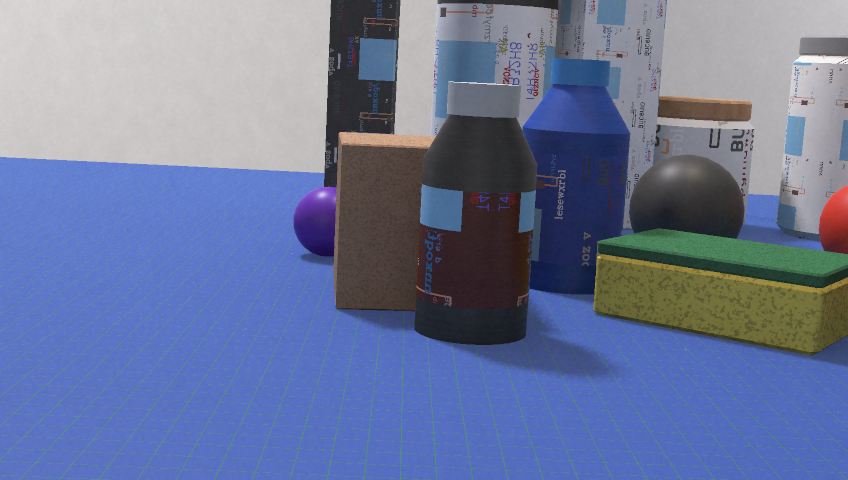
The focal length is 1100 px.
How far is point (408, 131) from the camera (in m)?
3.931
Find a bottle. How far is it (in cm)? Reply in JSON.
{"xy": [576, 175], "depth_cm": 54.9}
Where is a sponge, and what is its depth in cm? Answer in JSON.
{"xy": [725, 288], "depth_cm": 47.4}
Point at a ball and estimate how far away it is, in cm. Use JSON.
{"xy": [688, 198], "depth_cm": 62.2}
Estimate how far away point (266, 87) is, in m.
3.523
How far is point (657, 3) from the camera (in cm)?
78.1
